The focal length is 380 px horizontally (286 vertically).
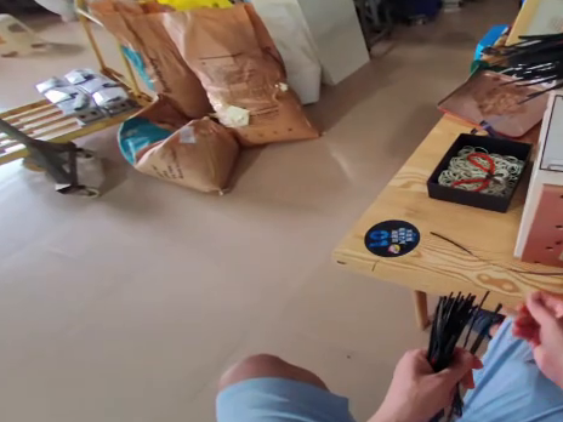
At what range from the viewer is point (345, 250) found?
2.217ft

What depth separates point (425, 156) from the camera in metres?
0.763

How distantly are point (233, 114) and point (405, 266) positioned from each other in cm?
159.8

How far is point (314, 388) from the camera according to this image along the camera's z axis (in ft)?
2.087

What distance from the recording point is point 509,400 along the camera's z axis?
0.482 m

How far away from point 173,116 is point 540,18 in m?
1.960

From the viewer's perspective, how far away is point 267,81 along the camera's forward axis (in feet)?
6.053

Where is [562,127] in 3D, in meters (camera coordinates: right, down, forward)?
(0.285, -0.120, 0.329)

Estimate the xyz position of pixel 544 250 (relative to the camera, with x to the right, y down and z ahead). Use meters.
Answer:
(0.347, 0.076, 0.443)

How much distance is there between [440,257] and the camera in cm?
60.1

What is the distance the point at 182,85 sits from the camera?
2186 millimetres

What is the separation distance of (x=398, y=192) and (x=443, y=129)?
241 mm

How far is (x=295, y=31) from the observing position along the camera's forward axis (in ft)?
6.614

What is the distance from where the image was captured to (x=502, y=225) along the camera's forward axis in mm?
597

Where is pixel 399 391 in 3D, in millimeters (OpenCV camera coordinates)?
(116, 249, 388)
